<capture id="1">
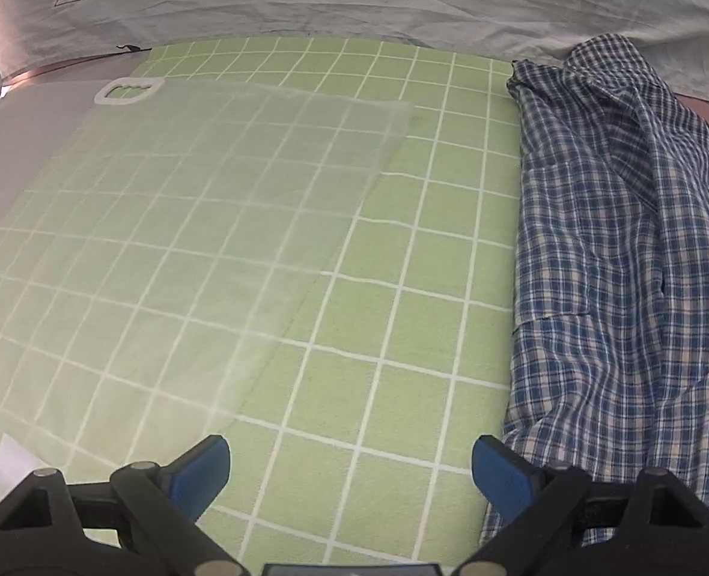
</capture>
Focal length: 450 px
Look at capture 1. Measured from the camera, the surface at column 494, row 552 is 60 mm away.
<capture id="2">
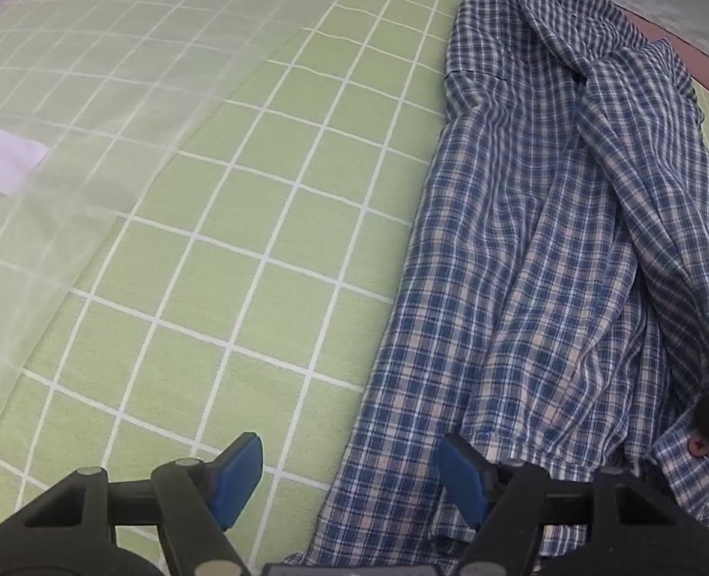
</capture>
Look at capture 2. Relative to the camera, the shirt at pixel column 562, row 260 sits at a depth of 204 mm.
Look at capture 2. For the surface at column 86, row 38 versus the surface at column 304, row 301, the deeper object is the surface at column 86, row 38.
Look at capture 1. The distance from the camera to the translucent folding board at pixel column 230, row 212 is 290 mm.
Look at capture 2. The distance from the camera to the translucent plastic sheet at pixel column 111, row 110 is 235 mm.
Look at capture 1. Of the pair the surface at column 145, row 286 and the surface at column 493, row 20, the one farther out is the surface at column 493, row 20.
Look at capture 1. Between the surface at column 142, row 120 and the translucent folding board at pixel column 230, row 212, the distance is 186 mm.
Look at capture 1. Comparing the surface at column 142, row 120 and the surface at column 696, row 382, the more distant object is the surface at column 142, row 120.
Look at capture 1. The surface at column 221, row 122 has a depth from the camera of 356 mm.
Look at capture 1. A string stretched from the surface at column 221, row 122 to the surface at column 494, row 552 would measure 376 mm.
